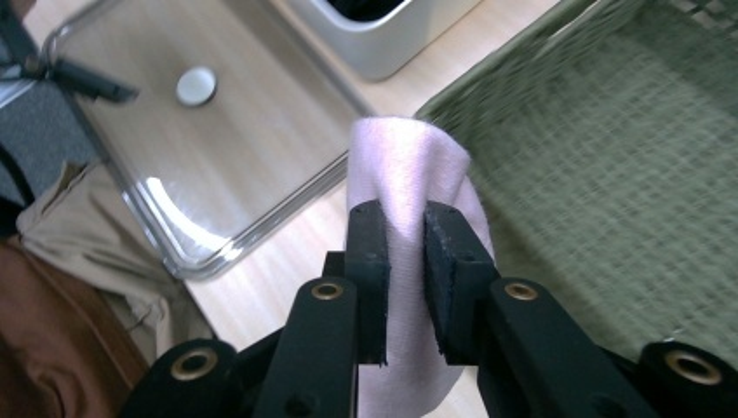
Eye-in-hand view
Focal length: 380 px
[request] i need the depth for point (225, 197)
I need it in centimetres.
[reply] 31.1 centimetres
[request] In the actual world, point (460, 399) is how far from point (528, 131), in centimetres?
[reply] 20.3 centimetres
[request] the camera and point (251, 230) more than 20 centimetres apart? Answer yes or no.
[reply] yes
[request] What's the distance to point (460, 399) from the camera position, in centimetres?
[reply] 25.9 centimetres
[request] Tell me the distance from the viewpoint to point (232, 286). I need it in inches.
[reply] 11.5 inches
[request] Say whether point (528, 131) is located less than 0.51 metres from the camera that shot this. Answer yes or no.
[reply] yes
